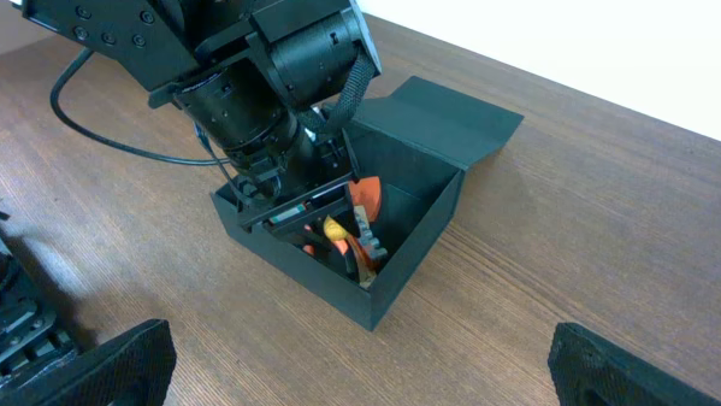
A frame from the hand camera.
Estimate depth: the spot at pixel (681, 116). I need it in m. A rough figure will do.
Estimated at 0.59 m.
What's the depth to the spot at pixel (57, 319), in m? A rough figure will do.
Close to 0.38 m.
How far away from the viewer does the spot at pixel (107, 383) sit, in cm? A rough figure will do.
It's about 7 cm away.
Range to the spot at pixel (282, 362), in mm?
Roughly 371 mm.
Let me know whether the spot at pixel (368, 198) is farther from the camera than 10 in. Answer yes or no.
Yes
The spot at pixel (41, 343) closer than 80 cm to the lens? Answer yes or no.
Yes
